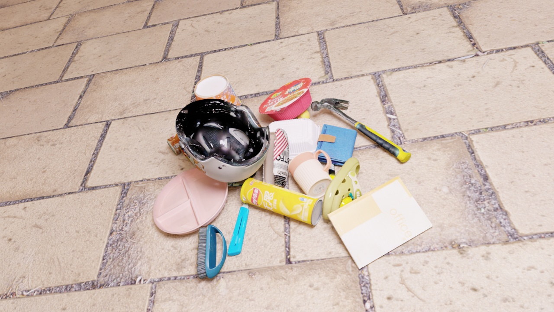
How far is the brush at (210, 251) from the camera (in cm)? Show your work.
Edges: (210, 224), (210, 278)
Actual span across the line of sight ≈ 13.4 cm
Span in the image = 278 - 224 = 54 px
Focal length ≈ 400 px
Depth = focal length * actual span / span in the image = 400 * 13.4 / 54 = 99.3 cm
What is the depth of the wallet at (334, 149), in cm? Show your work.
Edges: (341, 127), (333, 164)
Actual span across the line of sight ≈ 10.9 cm
Span in the image = sqrt((341 - 333)^2 + (164 - 127)^2) = 38 px
Depth = focal length * actual span / span in the image = 400 * 10.9 / 38 = 114.7 cm
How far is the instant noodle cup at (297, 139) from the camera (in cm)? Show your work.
Edges: (269, 130), (320, 130)
Actual span across the line of sight ≈ 15.5 cm
Span in the image = 320 - 269 = 51 px
Depth = focal length * actual span / span in the image = 400 * 15.5 / 51 = 121.6 cm
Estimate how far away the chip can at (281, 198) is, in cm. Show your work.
Edges: (241, 188), (322, 214)
Actual span across the line of sight ≈ 22.2 cm
Span in the image = sqrt((322 - 241)^2 + (214 - 188)^2) = 85 px
Depth = focal length * actual span / span in the image = 400 * 22.2 / 85 = 104.5 cm
